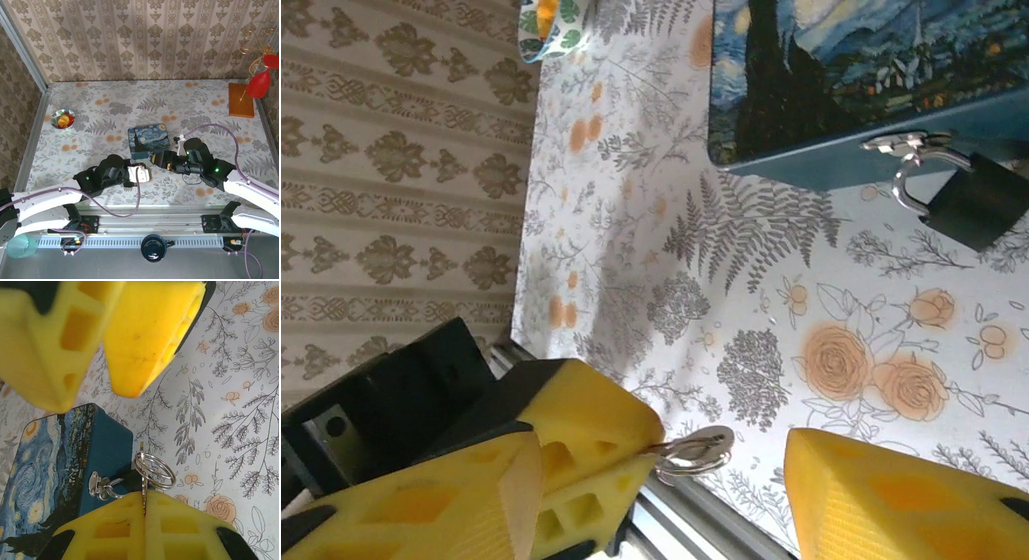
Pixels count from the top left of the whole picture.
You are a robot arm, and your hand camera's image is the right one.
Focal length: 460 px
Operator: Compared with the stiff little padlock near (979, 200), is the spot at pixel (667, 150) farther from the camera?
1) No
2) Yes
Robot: 2
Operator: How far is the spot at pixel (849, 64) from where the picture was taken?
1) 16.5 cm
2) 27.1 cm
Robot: 1
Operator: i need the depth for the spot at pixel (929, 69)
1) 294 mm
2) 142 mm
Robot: 2
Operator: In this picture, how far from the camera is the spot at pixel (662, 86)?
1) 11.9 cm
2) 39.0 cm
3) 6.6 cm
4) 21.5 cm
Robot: 2
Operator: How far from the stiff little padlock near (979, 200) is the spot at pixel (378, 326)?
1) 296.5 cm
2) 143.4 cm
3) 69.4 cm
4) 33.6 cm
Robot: 3
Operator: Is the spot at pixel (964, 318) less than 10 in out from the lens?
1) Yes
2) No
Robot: 1
